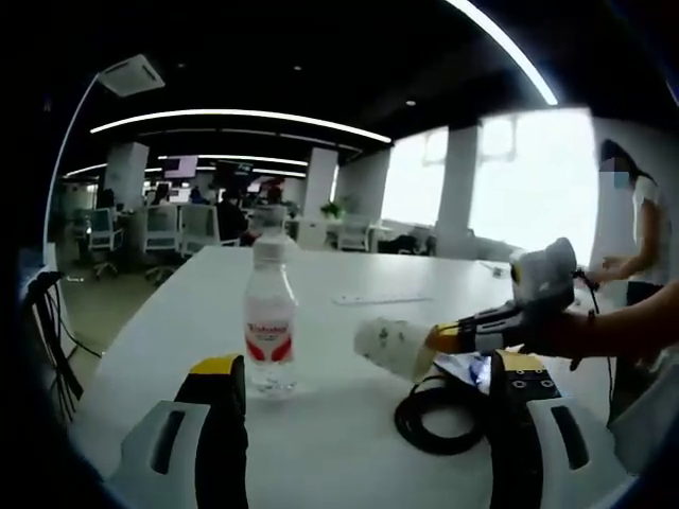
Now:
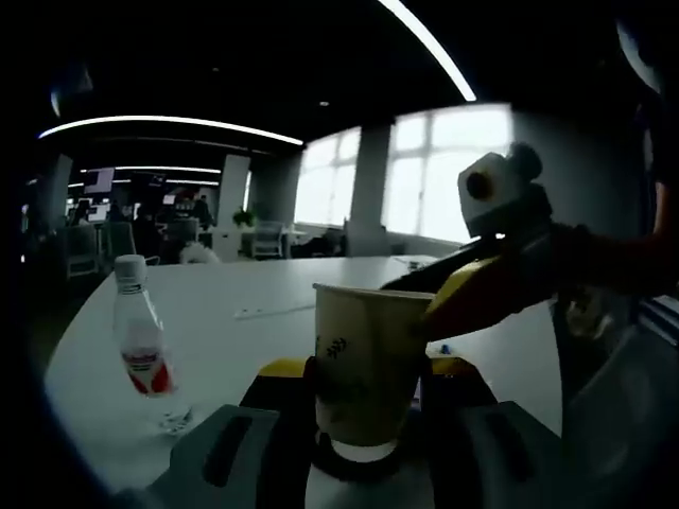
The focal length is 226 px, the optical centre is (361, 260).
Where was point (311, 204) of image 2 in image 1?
[398, 201]
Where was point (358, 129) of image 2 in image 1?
[445, 130]
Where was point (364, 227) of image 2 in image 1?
[452, 229]
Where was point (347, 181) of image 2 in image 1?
[435, 181]
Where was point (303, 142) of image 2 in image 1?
[391, 140]
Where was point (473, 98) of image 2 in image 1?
[555, 102]
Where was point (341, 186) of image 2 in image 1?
[429, 185]
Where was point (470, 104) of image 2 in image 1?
[554, 108]
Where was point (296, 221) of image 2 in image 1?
[383, 217]
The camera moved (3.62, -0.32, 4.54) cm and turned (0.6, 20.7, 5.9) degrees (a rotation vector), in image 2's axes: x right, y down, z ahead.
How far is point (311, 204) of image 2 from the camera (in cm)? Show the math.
Same point in image 1: (398, 201)
Lens distortion: small
With the camera's turn undone = (398, 201) rotated by (-0.6, -20.7, -5.9) degrees = (309, 204)
Shift in x = 309 - 311 = -2 px, too small to triangulate
Depth by eye ≈ 419.7 cm
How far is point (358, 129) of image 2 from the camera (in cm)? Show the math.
Same point in image 1: (445, 130)
Lens distortion: too large to triangulate
Depth by eye ≈ 332.5 cm
